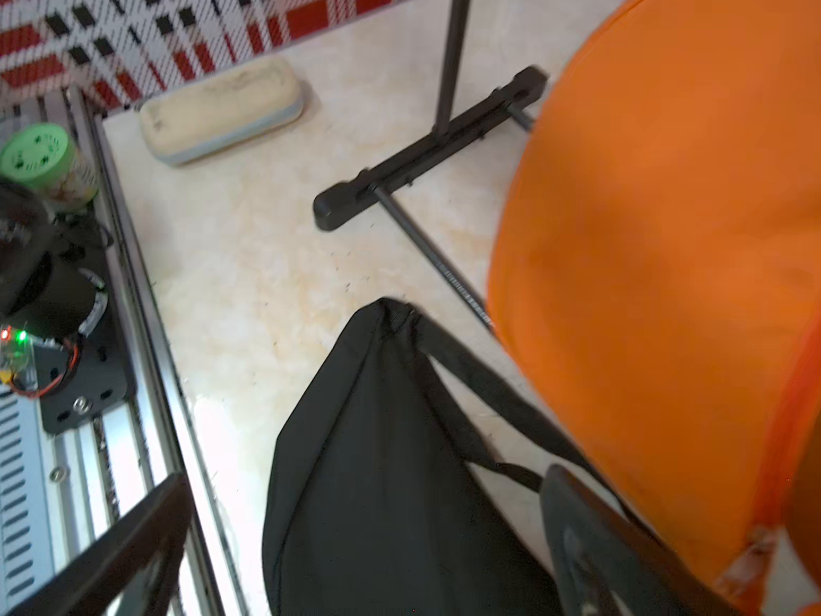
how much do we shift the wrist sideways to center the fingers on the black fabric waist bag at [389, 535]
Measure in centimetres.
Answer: 2.0 centimetres to the right
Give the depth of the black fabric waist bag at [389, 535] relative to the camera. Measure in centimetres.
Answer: 25.4 centimetres
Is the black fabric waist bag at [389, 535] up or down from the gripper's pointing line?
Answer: down
